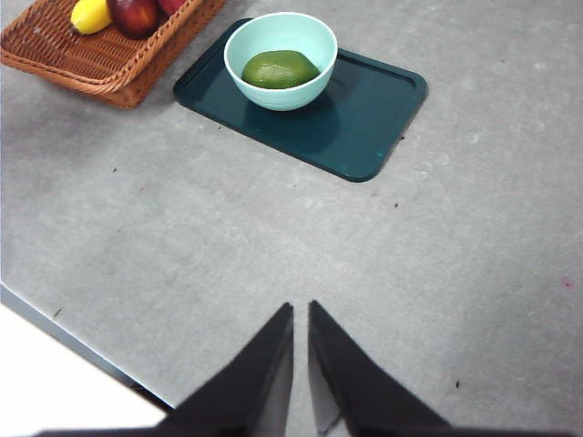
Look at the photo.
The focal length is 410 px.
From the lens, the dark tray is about 46.0 centimetres away.
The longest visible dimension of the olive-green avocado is 8.0 centimetres.
